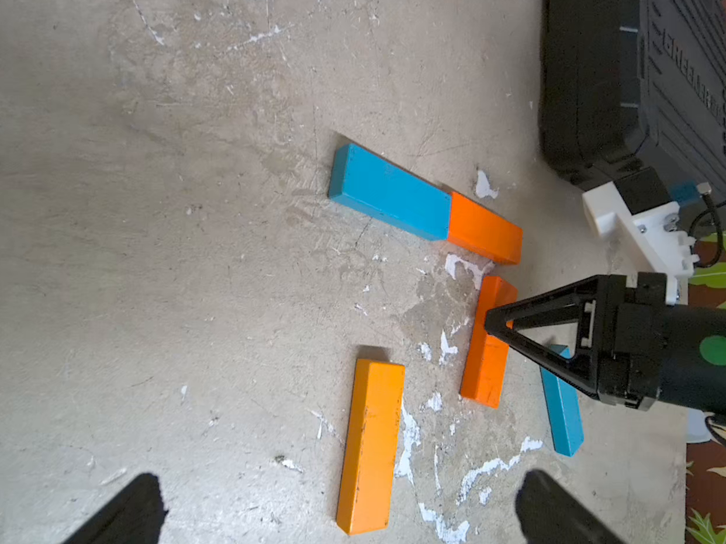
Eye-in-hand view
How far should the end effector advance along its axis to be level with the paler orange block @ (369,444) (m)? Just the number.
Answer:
0.095
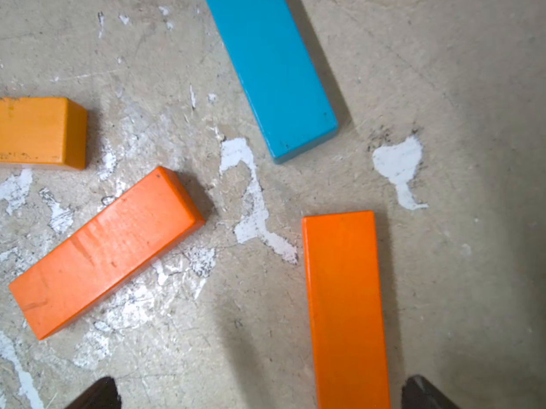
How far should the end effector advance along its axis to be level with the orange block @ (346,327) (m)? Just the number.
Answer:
0.026
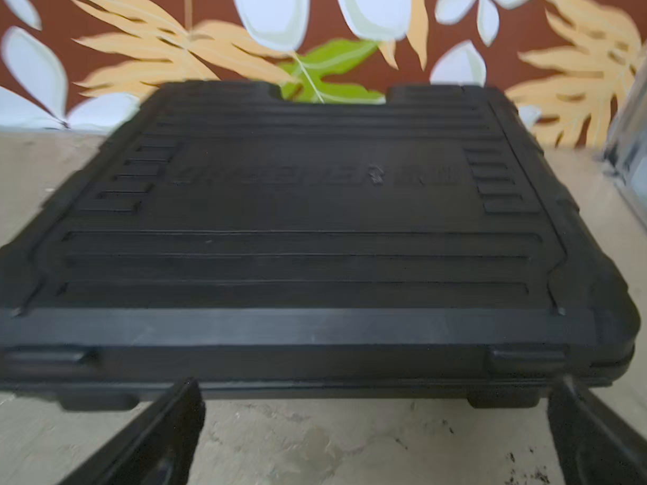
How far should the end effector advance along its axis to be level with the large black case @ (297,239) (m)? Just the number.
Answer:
0.118
